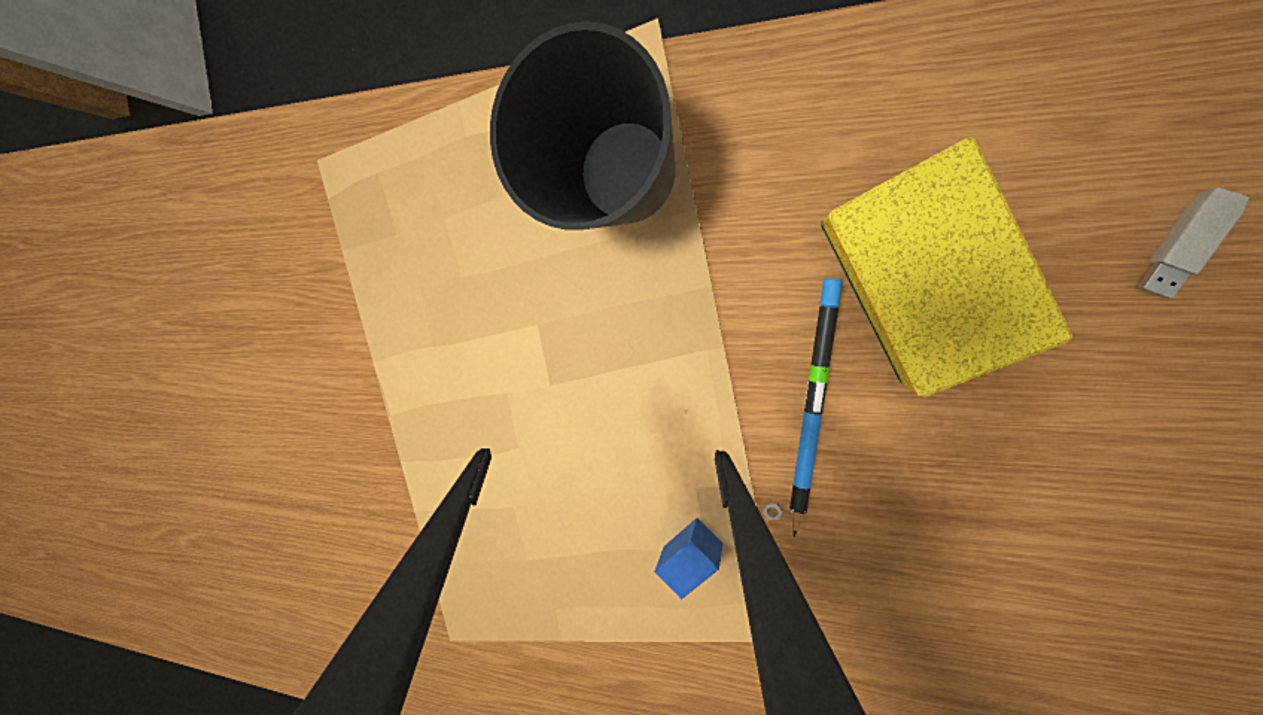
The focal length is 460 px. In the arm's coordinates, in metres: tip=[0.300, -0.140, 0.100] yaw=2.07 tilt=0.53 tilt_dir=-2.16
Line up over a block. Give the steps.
Block: pixel (690, 559)
Going straight down, the gripper lands at: (674, 376)
Offset right in the image ≈ 0.017 m
Offset up in the image ≈ -0.099 m
Image right, in the arm's axes = (cos(yaw), sin(yaw)) = (cos(2.07), sin(2.07)) = (-0.479, 0.878)
Image up, in the arm's axes = (-sin(yaw), cos(yaw)) = (-0.878, -0.479)
Move = offset right × image right + offset up × image up = 0.017 × (-0.479, 0.878) + (-0.099) × (-0.878, -0.479) = (0.079, 0.062) m
New position = tip + move = (0.300, -0.140) + (0.079, 0.062) = (0.379, -0.078) m
Length of the move = √(0.079² + 0.062²) = 0.100 m
Lined up before the move (within 0.02 m)? 0.100 ≥ 0.02, so no
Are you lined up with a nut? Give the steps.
Nut: pixel (769, 514)
Going straight down, the gripper lands at: (674, 376)
Offset right in the image ≈ 0.060 m
Offset up in the image ≈ -0.080 m
Image right, in the arm's axes = (cos(yaw), sin(yaw)) = (cos(2.07), sin(2.07)) = (-0.479, 0.878)
Image up, in the arm's axes = (-sin(yaw), cos(yaw)) = (-0.878, -0.479)
Move = offset right × image right + offset up × image up = 0.060 × (-0.479, 0.878) + (-0.080) × (-0.878, -0.479) = (0.041, 0.091) m
New position = tip + move = (0.300, -0.140) + (0.041, 0.091) = (0.341, -0.049) m
Length of the move = √(0.041² + 0.091²) = 0.100 m
Lined up (within 0.02 m)? 0.100 ≥ 0.02, so no
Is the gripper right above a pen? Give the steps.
Pen: pixel (815, 398)
Going straight down, the gripper lands at: (674, 376)
Offset right in the image ≈ 0.080 m
Offset up in the image ≈ -0.006 m
Image right, in the arm's axes = (cos(yaw), sin(yaw)) = (cos(2.07), sin(2.07)) = (-0.479, 0.878)
Image up, in the arm's axes = (-sin(yaw), cos(yaw)) = (-0.878, -0.479)
Move = offset right × image right + offset up × image up = 0.080 × (-0.479, 0.878) + (-0.006) × (-0.878, -0.479) = (-0.033, 0.073) m
New position = tip + move = (0.300, -0.140) + (-0.033, 0.073) = (0.267, -0.067) m
Length of the move = √((-0.033)² + 0.073²) = 0.080 m
Lined up (within 0.02 m)? 0.080 ≥ 0.02, so no
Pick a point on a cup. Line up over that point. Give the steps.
Cup: pixel (584, 128)
Going straight down, the gripper lands at: (674, 376)
Offset right in the image ≈ -0.050 m
Offset up in the image ≈ 0.139 m
Image right, in the arm's axes = (cos(yaw), sin(yaw)) = (cos(2.07), sin(2.07)) = (-0.479, 0.878)
Image up, in the arm's axes = (-sin(yaw), cos(yaw)) = (-0.878, -0.479)
Move = offset right × image right + offset up × image up = -0.050 × (-0.479, 0.878) + 0.139 × (-0.878, -0.479) = (-0.098, -0.110) m
New position = tip + move = (0.300, -0.140) + (-0.098, -0.110) = (0.202, -0.250) m
Length of the move = √((-0.098)² + (-0.110)²) = 0.147 m
Lined up before the move (within 0.02 m)? 0.147 ≥ 0.02, so no
